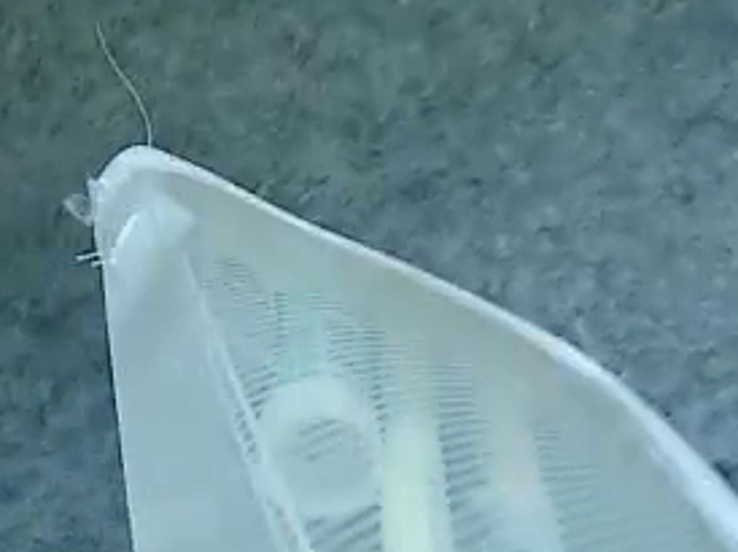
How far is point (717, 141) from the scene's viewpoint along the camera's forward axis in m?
0.295

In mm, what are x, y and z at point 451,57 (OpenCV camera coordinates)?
(19, -52, 307)

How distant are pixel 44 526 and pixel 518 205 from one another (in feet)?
0.449

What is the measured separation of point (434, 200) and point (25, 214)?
0.103 meters

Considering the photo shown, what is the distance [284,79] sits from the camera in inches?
12.18

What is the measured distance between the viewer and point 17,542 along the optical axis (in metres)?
0.284

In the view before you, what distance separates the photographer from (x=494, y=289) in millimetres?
291

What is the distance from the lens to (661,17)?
30.5cm

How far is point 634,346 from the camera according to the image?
28.4 centimetres

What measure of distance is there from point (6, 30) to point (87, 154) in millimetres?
42

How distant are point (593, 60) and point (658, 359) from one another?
0.073 m

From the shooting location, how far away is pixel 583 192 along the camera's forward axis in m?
0.295

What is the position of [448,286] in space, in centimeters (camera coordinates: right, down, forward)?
(1.8, 0.3, 29.1)

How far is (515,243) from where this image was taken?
11.55 inches

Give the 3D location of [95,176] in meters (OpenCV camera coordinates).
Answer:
(-0.069, -0.026, 0.307)

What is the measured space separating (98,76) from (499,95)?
0.101 metres

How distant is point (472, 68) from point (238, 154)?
0.060m

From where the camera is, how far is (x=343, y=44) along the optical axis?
310 millimetres
